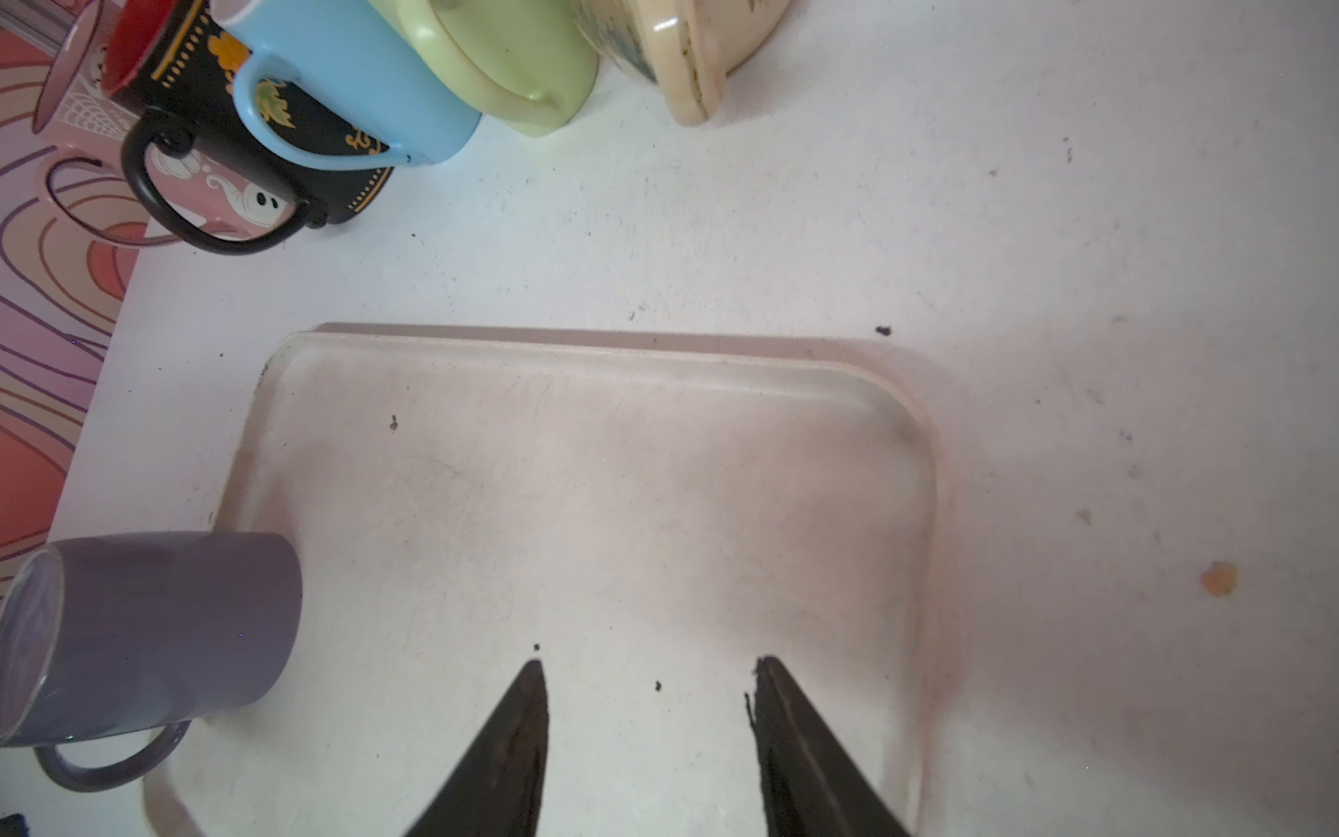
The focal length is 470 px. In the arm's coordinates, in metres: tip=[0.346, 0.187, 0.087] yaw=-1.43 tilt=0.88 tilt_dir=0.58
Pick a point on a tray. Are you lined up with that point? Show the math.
Tray: at (581, 475)
Spot straight below the gripper: (732, 641)
Error right in the image ≈ -0.060 m
Error up in the image ≈ 0.056 m
Image right, in the arm's axes = (cos(yaw), sin(yaw)) = (cos(-1.43), sin(-1.43)) = (0.140, -0.990)
Image up, in the arm's axes = (-sin(yaw), cos(yaw)) = (0.990, 0.140)
Move = error right × image right + error up × image up = -0.060 × (0.140, -0.990) + 0.056 × (0.990, 0.140) = (0.047, 0.067) m
Target = tip + move = (0.346, 0.187) + (0.047, 0.067) = (0.393, 0.254) m
Length of the move = √(0.047² + 0.067²) = 0.082 m
Lined up (within 0.02 m)? 0.082 ≥ 0.02, so no
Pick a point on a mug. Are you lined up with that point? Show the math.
Mug: at (167, 630)
Spot straight below the gripper: (732, 641)
Error right in the image ≈ -0.244 m
Error up in the image ≈ -0.002 m
Image right, in the arm's axes = (cos(yaw), sin(yaw)) = (cos(-1.43), sin(-1.43)) = (0.140, -0.990)
Image up, in the arm's axes = (-sin(yaw), cos(yaw)) = (0.990, 0.140)
Move = error right × image right + error up × image up = -0.244 × (0.140, -0.990) + (-0.002) × (0.990, 0.140) = (-0.036, 0.241) m
Target = tip + move = (0.346, 0.187) + (-0.036, 0.241) = (0.310, 0.428) m
Length of the move = √((-0.036)² + 0.241²) = 0.244 m
Lined up (within 0.02 m)? 0.244 ≥ 0.02, so no
